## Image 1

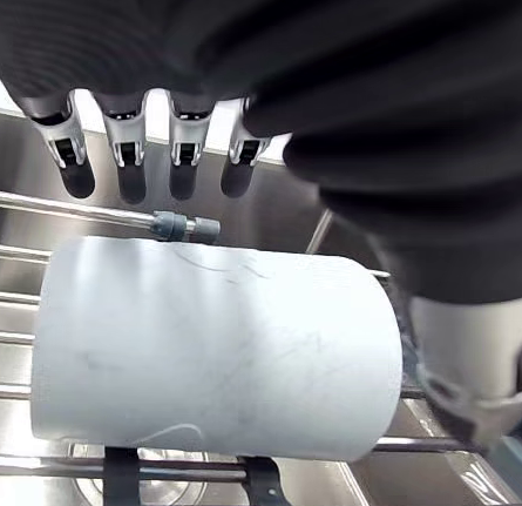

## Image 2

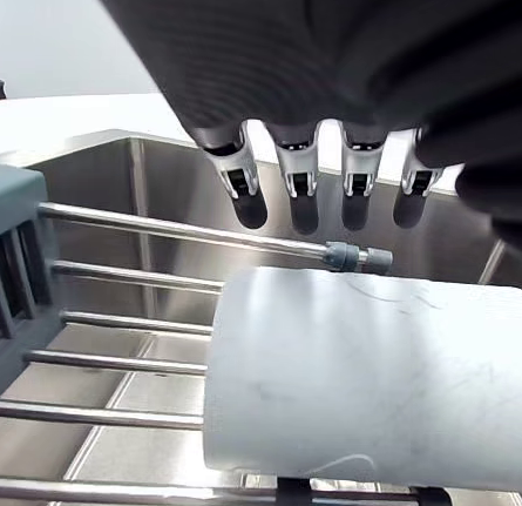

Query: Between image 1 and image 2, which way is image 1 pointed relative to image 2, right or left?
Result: right
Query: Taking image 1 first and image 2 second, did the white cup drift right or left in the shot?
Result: right
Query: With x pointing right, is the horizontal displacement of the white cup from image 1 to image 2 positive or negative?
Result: positive
